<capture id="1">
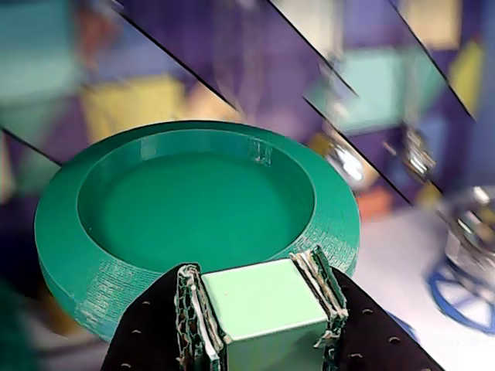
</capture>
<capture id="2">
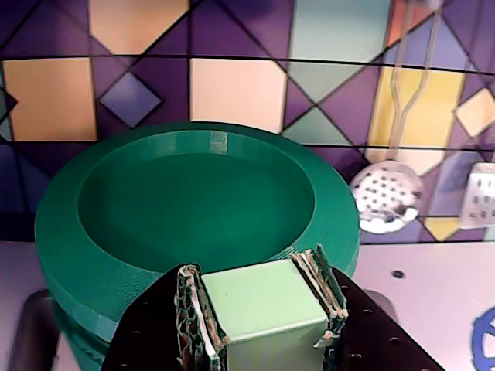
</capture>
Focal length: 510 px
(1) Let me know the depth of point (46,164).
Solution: 14 inches.
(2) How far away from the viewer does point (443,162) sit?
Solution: 15 inches.
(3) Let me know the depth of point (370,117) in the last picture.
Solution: 14 inches.
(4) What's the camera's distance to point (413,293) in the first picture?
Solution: 14 inches.
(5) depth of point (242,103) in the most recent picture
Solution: 13 inches.
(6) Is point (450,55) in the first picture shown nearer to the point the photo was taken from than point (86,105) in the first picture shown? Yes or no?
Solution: No.
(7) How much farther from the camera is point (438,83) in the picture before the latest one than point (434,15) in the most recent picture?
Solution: 5 inches.
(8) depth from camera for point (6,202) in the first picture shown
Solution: 13 inches.
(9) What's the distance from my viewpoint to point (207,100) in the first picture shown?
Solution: 14 inches.
